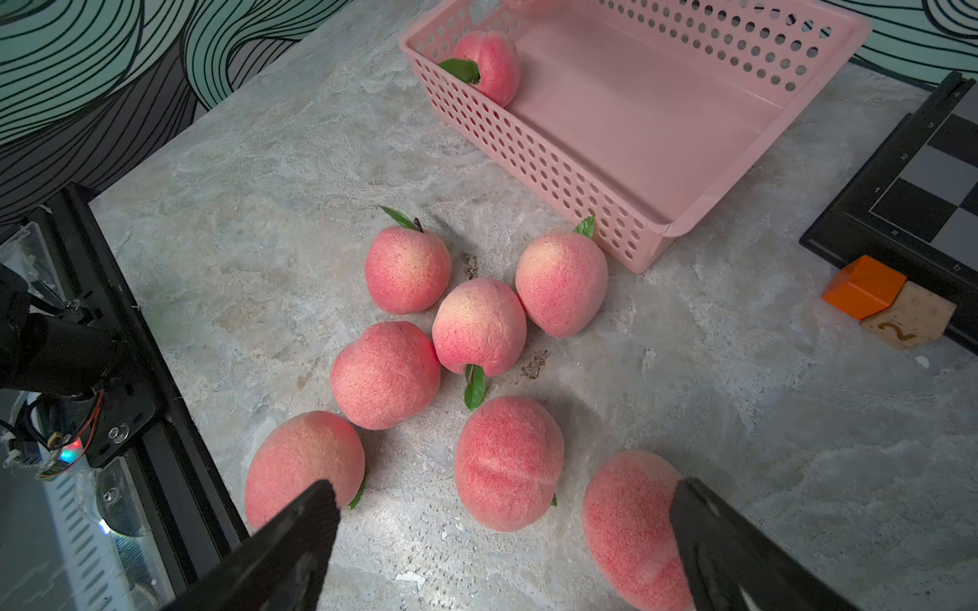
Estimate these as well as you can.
Do you agree or disagree: the gripper isn't to the right of the cork block @ (898, 329) in the wrist camera image.
1: agree
2: disagree
1

To put the orange cube @ (864, 287) at the image centre by turning the camera, should the camera turn right or left?
1: right
2: left
1

If something struck the orange cube @ (864, 287) on its left as seen in the photo, would the orange cube @ (864, 287) move toward the middle or the edge of the frame?
1: the edge
2: the middle
1

